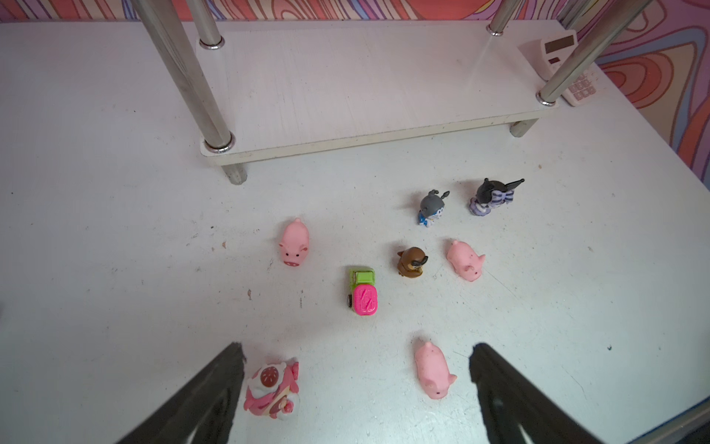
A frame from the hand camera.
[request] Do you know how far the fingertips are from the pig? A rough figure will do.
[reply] My estimate: 188mm.
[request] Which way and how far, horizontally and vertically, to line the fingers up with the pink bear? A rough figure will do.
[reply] That's 65mm left and 105mm down.
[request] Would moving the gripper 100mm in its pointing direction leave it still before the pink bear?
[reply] no
